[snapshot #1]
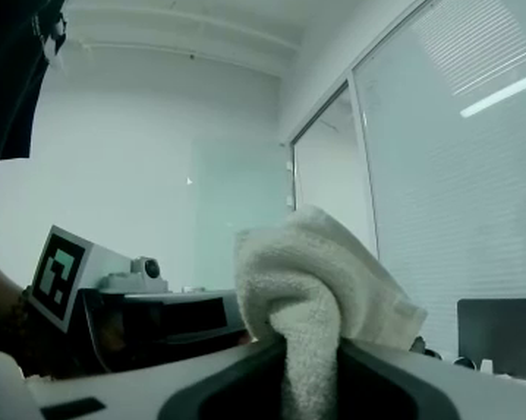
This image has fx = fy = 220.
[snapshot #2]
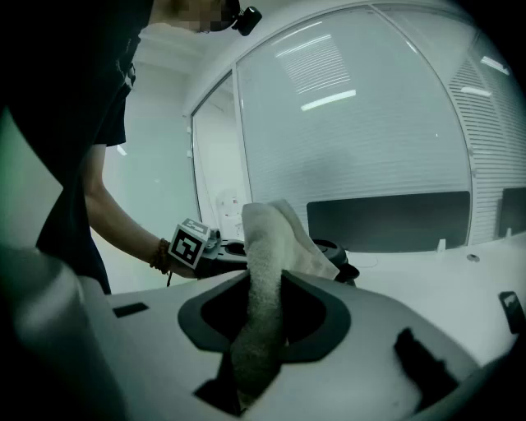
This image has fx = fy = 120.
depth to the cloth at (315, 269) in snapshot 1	0.10 m
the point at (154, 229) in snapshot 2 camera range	1.08 m
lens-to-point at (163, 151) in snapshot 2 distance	1.16 m
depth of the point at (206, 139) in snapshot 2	1.40 m
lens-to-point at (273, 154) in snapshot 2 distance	0.70 m
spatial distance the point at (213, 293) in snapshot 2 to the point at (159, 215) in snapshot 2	1.55 m
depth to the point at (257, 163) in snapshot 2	0.77 m
